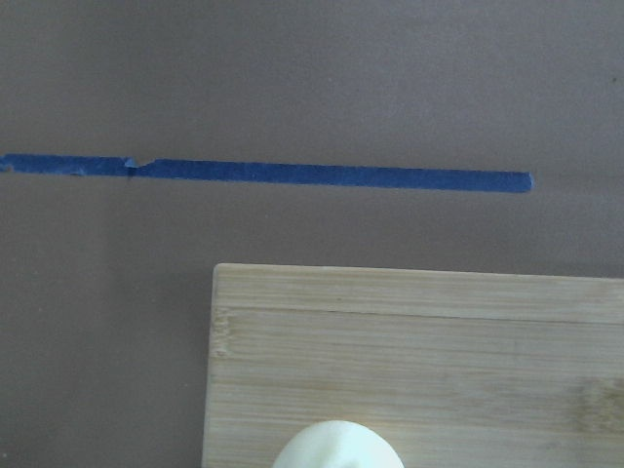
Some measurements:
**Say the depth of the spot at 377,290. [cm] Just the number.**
20.2

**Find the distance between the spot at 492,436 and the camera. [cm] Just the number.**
19.4

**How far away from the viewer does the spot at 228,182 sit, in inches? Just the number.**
8.9

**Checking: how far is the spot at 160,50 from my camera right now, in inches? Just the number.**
9.2

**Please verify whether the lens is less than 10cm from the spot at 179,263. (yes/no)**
No

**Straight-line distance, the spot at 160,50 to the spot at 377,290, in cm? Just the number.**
16.4

